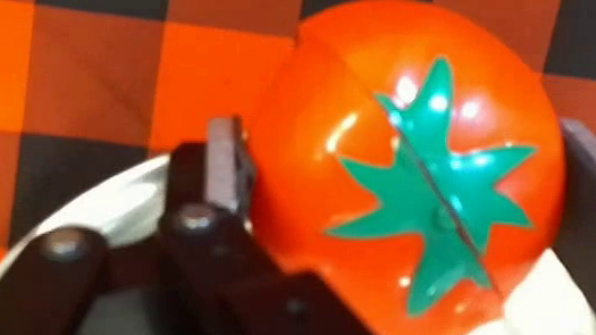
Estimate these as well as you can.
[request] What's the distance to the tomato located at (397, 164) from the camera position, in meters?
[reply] 0.144
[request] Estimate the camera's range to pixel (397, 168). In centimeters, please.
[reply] 14.4
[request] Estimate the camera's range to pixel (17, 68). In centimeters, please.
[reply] 25.4
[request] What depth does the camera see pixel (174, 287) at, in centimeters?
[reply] 11.7
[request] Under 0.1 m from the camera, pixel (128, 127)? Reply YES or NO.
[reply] NO.
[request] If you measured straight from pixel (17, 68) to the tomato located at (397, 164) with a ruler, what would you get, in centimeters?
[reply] 15.5
